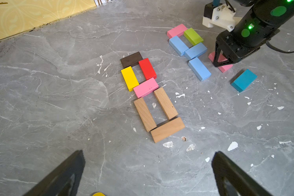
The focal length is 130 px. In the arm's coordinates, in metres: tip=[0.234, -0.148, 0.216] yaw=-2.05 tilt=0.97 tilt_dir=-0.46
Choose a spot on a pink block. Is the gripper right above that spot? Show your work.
Pink block: at (176, 29)
Going straight down, the gripper lands at: (148, 159)
Error right in the picture ≈ 0.090 m
Error up in the picture ≈ 0.335 m
Picture right, in the arm's axes = (cos(yaw), sin(yaw)) = (cos(-2.05), sin(-2.05)) = (-0.461, -0.887)
Picture up, in the arm's axes = (-sin(yaw), cos(yaw)) = (0.887, -0.461)
Move = error right * picture right + error up * picture up = 0.090 * (-0.461, -0.887) + 0.335 * (0.887, -0.461) = (0.256, -0.234) m
New position = tip + move = (0.234, -0.148) + (0.256, -0.234) = (0.490, -0.382) m
Distance to move = sqrt(0.256^2 + (-0.234)^2) = 0.347 m
Lined up (within 0.02 m)? 0.347 >= 0.02, so no
